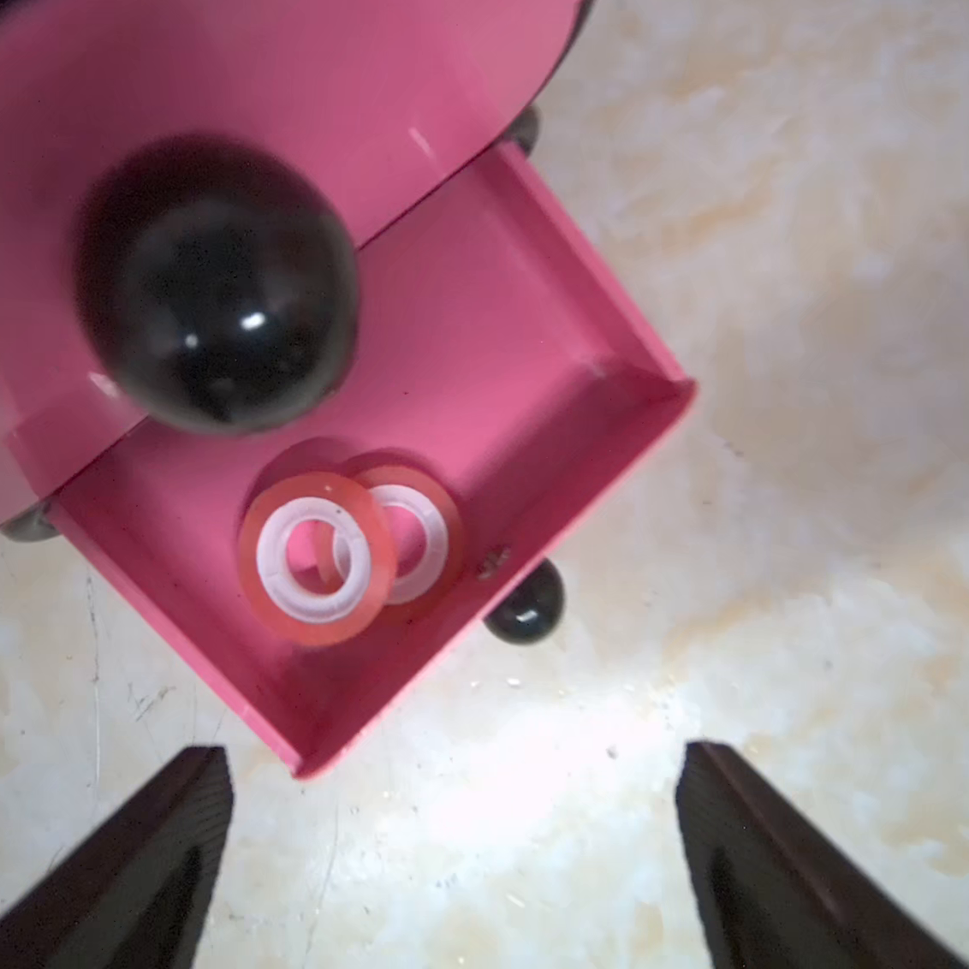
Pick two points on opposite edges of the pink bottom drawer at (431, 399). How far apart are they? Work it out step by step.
Physical span ~ 17.2 cm
Opposite edges: (174, 647), (591, 247)
Span in the image = sqrt((591 - 174)**2 + (647 - 247)**2) = 578 px
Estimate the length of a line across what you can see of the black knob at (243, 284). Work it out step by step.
Physical span ~ 2.8 cm
Opposite edges: (78, 284), (356, 284)
Span in the image = 356 - 78 = 278 px
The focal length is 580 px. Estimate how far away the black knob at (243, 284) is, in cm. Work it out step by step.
Depth = focal length * physical span / span in the image = 580 * 2.8 / 278 = 5.8 cm
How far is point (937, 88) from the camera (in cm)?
23.7
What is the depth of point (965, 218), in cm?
23.8
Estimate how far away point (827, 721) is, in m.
0.233
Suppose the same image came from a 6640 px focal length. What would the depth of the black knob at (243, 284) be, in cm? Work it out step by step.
Depth = focal length * physical span / span in the image = 6640 * 2.8 / 278 = 66.9 cm
